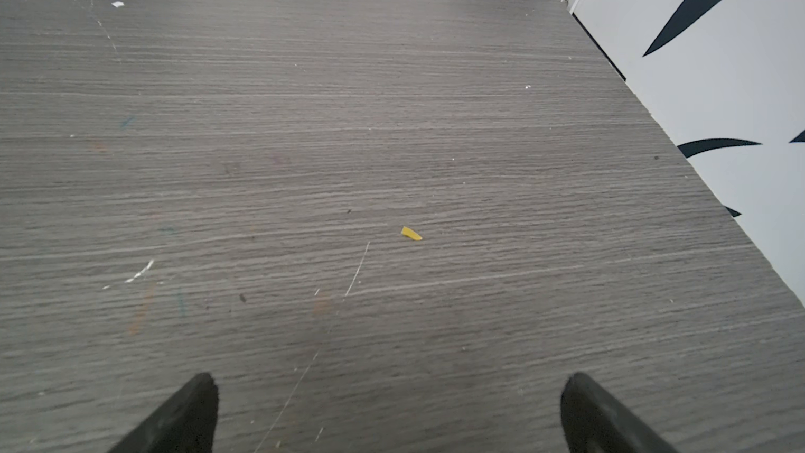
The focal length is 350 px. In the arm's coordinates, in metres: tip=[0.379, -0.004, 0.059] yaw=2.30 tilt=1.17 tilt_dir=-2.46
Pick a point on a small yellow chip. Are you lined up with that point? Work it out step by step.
Small yellow chip: pixel (411, 234)
Going straight down, the gripper lands at: (374, 424)
Gap right in the picture ≈ 0.017 m
Gap up in the picture ≈ 0.077 m
Picture right, in the arm's axes = (cos(yaw), sin(yaw)) = (cos(2.30), sin(2.30)) = (-0.666, 0.746)
Picture up, in the arm's axes = (-sin(yaw), cos(yaw)) = (-0.746, -0.666)
Move = gap right × picture right + gap up × picture up = 0.017 × (-0.666, 0.746) + 0.077 × (-0.746, -0.666) = (-0.069, -0.039) m
Target = tip + move = (0.379, -0.004) + (-0.069, -0.039) = (0.310, -0.043) m
Distance to move = √((-0.069)² + (-0.039)²) = 0.079 m
Lined up (within 0.02 m)? 0.079 ≥ 0.02, so no
